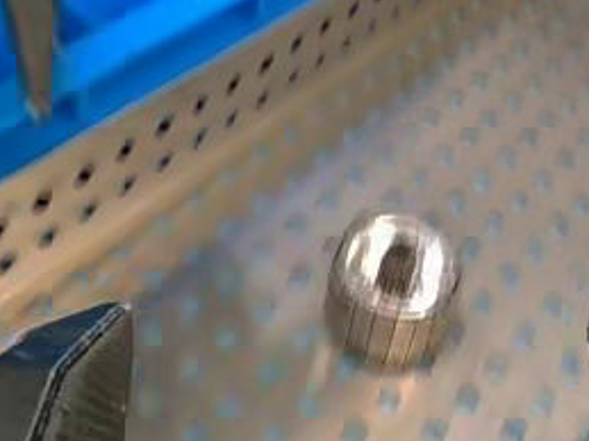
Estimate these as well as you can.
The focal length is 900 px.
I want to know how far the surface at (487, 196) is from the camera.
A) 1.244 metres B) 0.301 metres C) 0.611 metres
B)

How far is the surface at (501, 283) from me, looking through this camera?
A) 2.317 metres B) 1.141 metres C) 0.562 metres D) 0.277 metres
D)

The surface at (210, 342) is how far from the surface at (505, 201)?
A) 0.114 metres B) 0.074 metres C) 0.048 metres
A)

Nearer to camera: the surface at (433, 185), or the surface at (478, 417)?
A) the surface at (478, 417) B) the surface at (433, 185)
A)

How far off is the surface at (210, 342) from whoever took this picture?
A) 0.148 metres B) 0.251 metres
B)

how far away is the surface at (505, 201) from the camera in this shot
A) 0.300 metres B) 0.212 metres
A)

